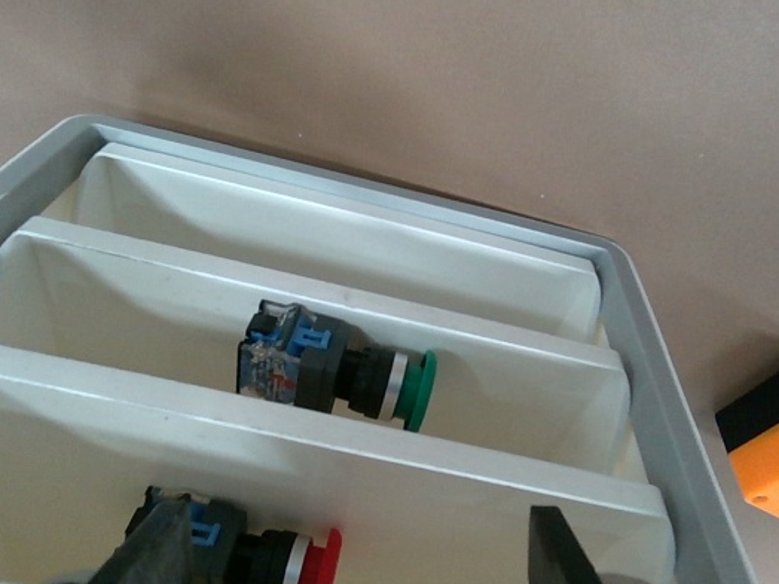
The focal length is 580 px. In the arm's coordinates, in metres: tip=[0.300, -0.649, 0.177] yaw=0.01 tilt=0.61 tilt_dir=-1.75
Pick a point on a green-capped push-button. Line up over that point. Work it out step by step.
Green-capped push-button: at (333, 376)
Going straight down, the gripper lands at: (375, 458)
Error right in the picture: about -0.023 m
Error up in the picture: about -0.008 m, ignoring height (the point only appears above the landing spot because of the viewpoint)
Picture right, in the arm's axes = (cos(yaw), sin(yaw)) = (cos(0.01), sin(0.01)) = (1.000, 0.010)
Picture up, in the arm's axes = (-sin(yaw), cos(yaw)) = (-0.010, 1.000)
Move = error right * picture right + error up * picture up = -0.023 * (1.000, 0.010) + (-0.008) * (-0.010, 1.000) = (-0.023, -0.008) m
Target = tip + move = (0.300, -0.649) + (-0.023, -0.008) = (0.277, -0.657) m
Length of the move = sqrt((-0.023)^2 + (-0.008)^2) = 0.024 m
Lined up before moving (within 0.02 m)? 0.024 >= 0.02, so no
